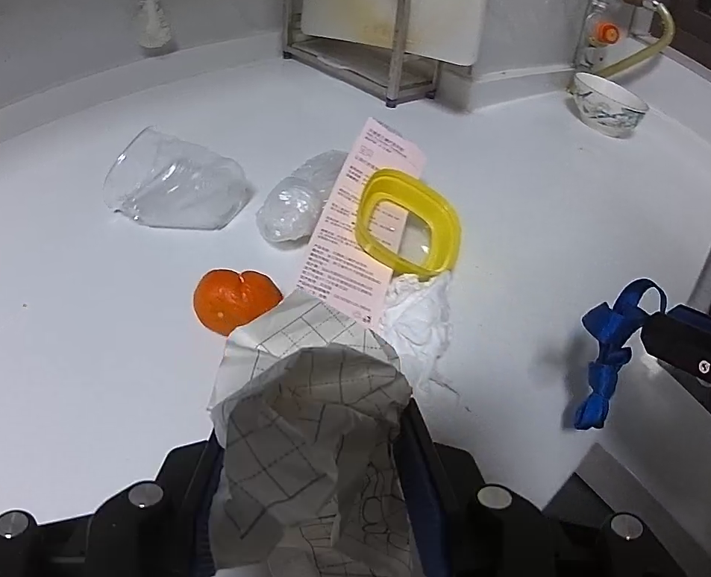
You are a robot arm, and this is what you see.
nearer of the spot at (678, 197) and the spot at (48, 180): the spot at (48, 180)
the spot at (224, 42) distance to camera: 52.6 centimeters
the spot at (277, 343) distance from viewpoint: 10.5 centimeters
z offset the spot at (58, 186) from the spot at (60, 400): 13.3 centimeters
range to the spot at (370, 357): 10.6 centimeters
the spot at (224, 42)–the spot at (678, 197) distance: 61.8 centimeters
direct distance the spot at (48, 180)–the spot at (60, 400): 24.4 centimeters
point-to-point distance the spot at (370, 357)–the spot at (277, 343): 2.2 centimeters
